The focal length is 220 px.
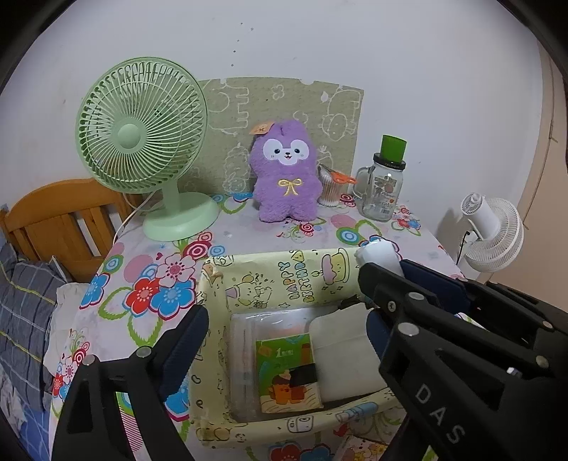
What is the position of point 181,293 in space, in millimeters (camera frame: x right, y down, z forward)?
(-150, 66, 284)

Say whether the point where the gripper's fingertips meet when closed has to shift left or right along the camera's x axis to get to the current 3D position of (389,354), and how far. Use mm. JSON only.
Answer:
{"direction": "right", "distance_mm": 33}

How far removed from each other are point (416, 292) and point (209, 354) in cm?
14.6

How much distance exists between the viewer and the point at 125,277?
295 mm

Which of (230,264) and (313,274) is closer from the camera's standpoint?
(230,264)

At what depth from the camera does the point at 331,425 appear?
3.77 inches

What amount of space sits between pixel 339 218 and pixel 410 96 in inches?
15.94

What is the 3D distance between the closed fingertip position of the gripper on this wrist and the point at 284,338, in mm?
80

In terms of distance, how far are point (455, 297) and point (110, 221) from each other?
75.8cm

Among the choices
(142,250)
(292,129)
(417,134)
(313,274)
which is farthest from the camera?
(417,134)

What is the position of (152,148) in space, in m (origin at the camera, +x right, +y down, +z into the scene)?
(-0.183, -0.137, 0.234)

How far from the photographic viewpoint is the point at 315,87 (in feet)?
1.289

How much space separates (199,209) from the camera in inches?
16.62

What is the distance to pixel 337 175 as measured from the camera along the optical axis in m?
0.443

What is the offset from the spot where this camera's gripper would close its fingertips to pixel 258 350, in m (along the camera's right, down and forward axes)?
(-0.026, 0.061, 0.058)

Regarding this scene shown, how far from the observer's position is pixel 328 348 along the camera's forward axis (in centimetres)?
17.8

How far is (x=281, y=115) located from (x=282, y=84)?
77 mm

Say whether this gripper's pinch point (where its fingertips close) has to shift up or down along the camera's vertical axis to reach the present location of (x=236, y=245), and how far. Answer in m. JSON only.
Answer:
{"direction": "up", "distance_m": 0.039}

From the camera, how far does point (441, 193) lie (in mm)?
611

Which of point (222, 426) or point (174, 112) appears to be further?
point (174, 112)

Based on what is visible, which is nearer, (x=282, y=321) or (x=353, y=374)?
(x=353, y=374)

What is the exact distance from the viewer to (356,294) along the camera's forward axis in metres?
0.256

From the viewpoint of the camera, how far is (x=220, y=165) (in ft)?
1.590

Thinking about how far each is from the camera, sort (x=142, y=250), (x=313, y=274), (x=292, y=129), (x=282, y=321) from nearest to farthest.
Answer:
(x=313, y=274) < (x=282, y=321) < (x=142, y=250) < (x=292, y=129)

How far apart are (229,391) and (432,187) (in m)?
0.770

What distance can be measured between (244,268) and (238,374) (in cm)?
10.4

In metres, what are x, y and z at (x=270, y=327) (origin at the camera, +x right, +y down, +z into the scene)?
(-0.018, 0.092, 0.243)
